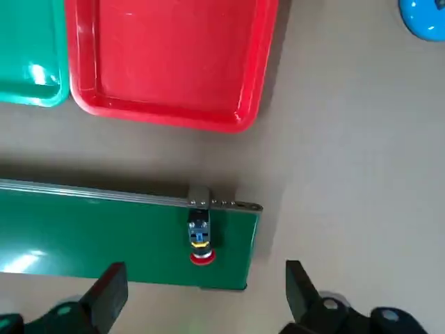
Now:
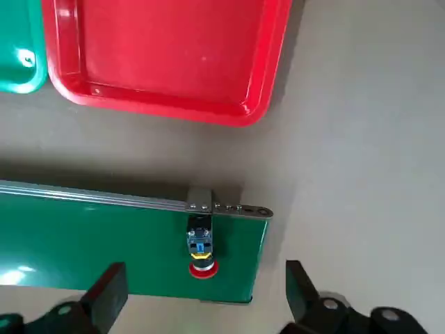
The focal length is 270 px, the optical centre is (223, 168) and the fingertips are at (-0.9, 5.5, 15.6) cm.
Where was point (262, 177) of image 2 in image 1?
[254, 177]
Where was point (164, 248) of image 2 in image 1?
[167, 239]
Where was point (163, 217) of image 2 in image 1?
[166, 211]
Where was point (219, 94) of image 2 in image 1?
[214, 106]
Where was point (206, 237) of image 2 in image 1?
[205, 228]
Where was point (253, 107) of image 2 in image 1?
[244, 116]
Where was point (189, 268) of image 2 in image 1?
[190, 256]
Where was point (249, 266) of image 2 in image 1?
[244, 255]
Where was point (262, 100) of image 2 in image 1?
[251, 110]
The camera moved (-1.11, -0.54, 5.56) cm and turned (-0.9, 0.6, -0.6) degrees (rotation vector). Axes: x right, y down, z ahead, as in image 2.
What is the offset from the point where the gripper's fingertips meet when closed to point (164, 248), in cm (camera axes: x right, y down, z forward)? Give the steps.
In image 1: (167, 239)
Lens distortion: small
With the camera's turn undone = (167, 239) rotated by (0.9, -0.6, 0.6) degrees = (164, 234)
Disparity in y = 234 - 248 = -14 px
Pixels from centre = 234 - 168 = 66 px
Depth = (focal length * move down - pixels from centre * move ahead) / disparity = (270 * (-0.54) - 66 * 5.56) / (-14) = (-145.8 - 366.96) / (-14) = -512.76 / (-14) = 36.6 cm
Right of the camera ≈ -8.0 cm
Down from the camera ≈ 11.0 cm
Offset = (right, down, depth) - fingertips = (-8.0, 11.0, 36.6) - (-0.9, 5.5, 15.6) = (-7.1, 5.5, 21.0) cm
Is that point where the fingertips would close? no
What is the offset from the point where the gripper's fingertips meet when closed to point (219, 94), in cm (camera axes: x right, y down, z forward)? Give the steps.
In image 1: (214, 106)
Lens distortion: small
With the camera's turn undone = (214, 106) rotated by (0.9, -0.6, 0.6) degrees = (212, 101)
Disparity in x = 212 - 219 = -7 px, too small to triangulate
Depth by eye ≈ 35.2 cm
Right of the camera = (x - centre x) * depth / focal length = (219 - 223) * 35.2 / 270 = -0.5 cm
Down from the camera = (y - centre y) * depth / focal length = (94 - 168) * 35.2 / 270 = -9.6 cm
Offset = (right, down, depth) - fingertips = (-0.5, -9.6, 35.2) - (-0.9, 5.5, 15.6) = (0.4, -15.1, 19.6) cm
Is that point where the fingertips would close? no
